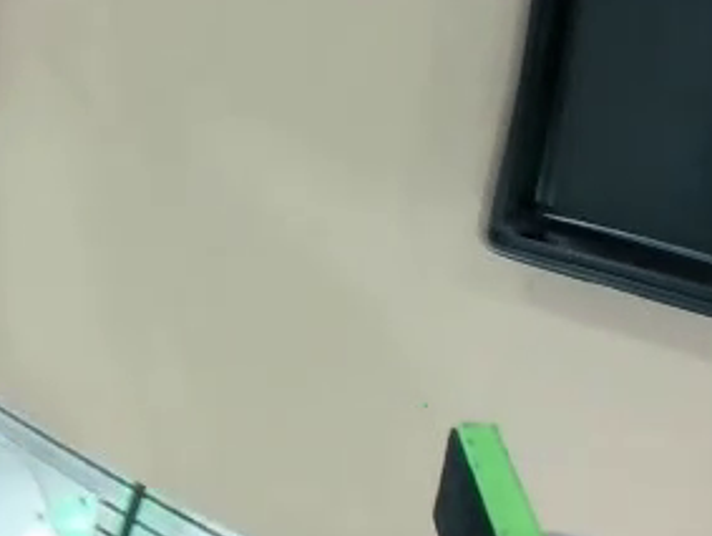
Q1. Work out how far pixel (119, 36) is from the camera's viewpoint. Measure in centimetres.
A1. approximately 47.3 centimetres

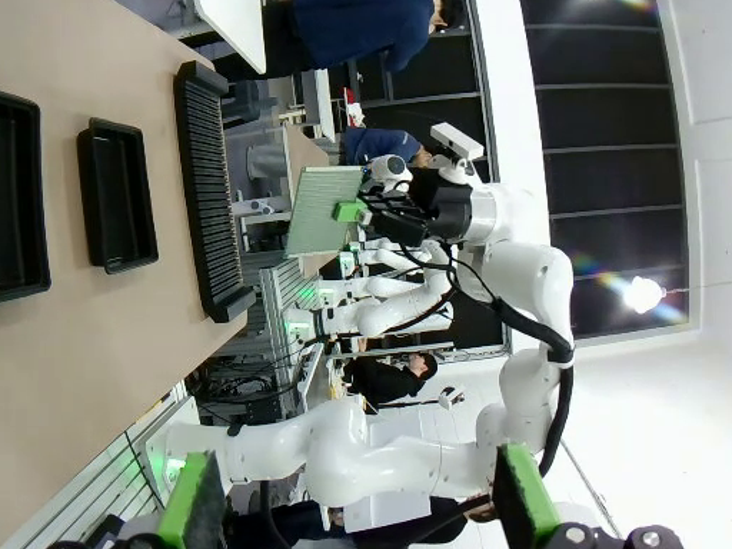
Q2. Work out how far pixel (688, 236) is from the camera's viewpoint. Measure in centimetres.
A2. approximately 479.2 centimetres

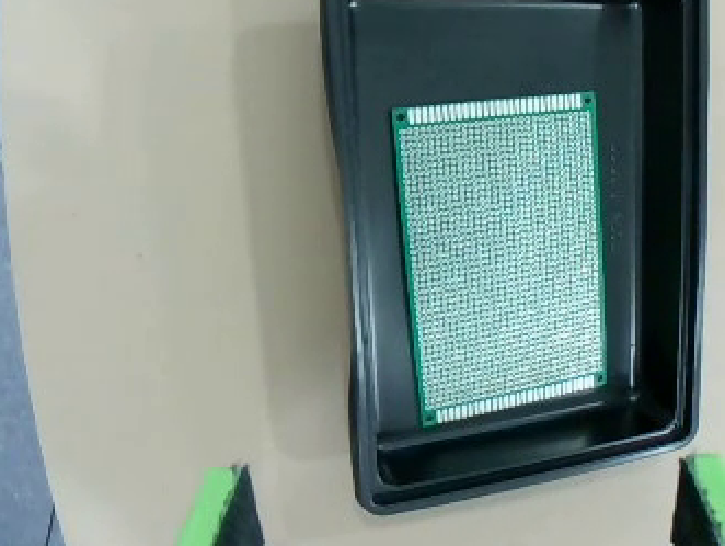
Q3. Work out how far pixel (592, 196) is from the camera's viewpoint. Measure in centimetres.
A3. approximately 29.3 centimetres

